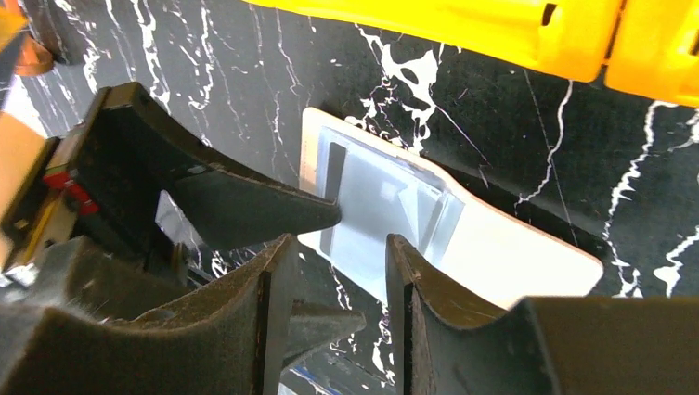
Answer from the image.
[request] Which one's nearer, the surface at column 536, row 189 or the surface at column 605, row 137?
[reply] The surface at column 605, row 137
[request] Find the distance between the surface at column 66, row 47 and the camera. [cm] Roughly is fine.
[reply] About 39 cm
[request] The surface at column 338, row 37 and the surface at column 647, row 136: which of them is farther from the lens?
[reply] The surface at column 338, row 37
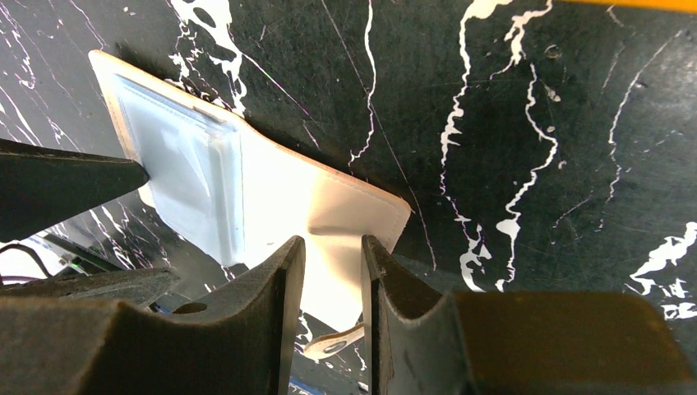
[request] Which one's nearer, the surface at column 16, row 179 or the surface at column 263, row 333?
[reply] The surface at column 263, row 333
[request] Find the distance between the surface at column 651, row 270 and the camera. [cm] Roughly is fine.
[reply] About 10 cm
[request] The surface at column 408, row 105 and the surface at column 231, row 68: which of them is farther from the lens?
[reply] The surface at column 231, row 68
